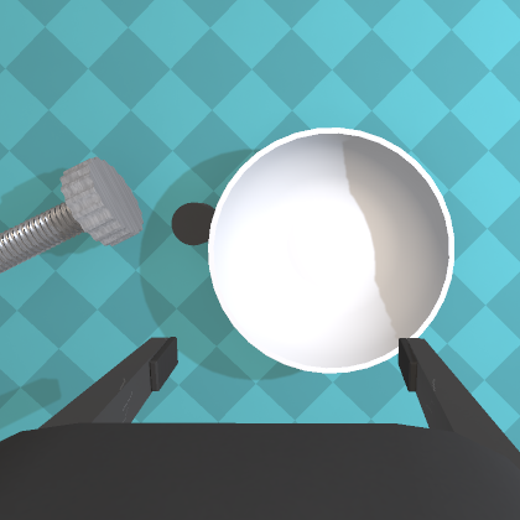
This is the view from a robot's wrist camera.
Query: Give the end-effector-frame move to the cap located at (192, 223), all three parts.
Result: Left by 65 mm, up by 22 mm, forward by 124 mm.
Query: How far is the spot at pixel (485, 315) beyond where the jaws currently end, along the gripper axis?
Result: About 139 mm.
Query: How far apart are the jaw tips and the bowl located at (331, 250)?
Result: About 138 mm.
Query: how far sideways is the bolt located at (89, 206) from the tool tip
Result: Left by 108 mm.
Query: How far is the spot at pixel (409, 412) from the end of the gripper fingers?
Result: About 180 mm.
Query: If I wanted my jaws lined up with the spot at pixel (287, 301), how far would I slide sideways?
Result: Left by 10 mm.
